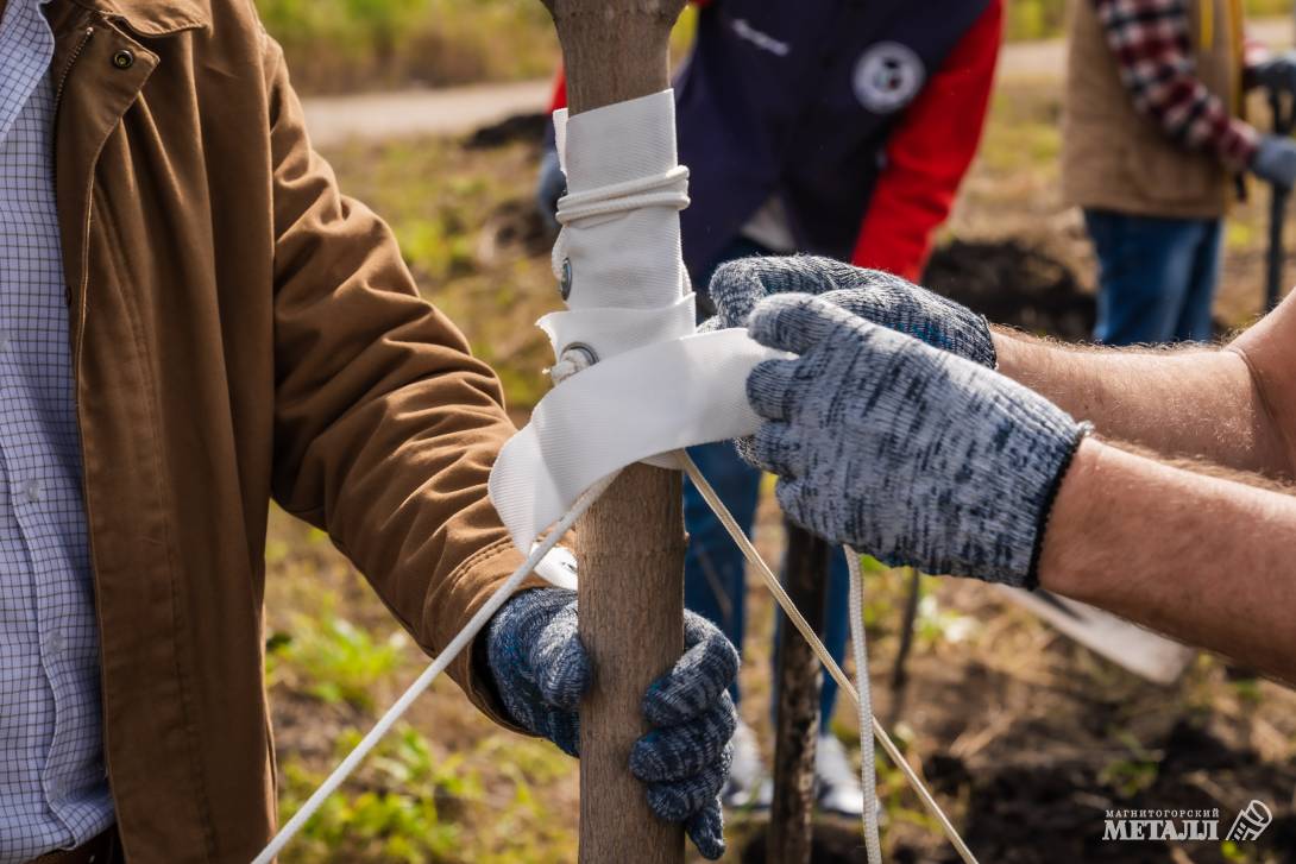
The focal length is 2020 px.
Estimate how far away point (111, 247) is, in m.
1.701
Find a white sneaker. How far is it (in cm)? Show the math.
Pixel: (747, 775)
Opposite edges: (744, 723), (749, 808)
Size in the image = √((749 − 744)² + (808 − 723)²) = 85 px
Actual size ≈ 11.9 cm
Distance from the camera = focal length × actual size / size in the image = 2020 × 11.9 / 85 = 282.8 cm
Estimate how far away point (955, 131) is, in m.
2.670
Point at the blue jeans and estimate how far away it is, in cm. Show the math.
Pixel: (728, 561)
Opposite edges: (728, 250), (824, 729)
Size in the image = √((824 − 728)² + (729 − 250)²) = 489 px
Actual size ≈ 65.6 cm
Distance from the camera = focal length × actual size / size in the image = 2020 × 65.6 / 489 = 271.0 cm
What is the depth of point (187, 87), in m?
1.742
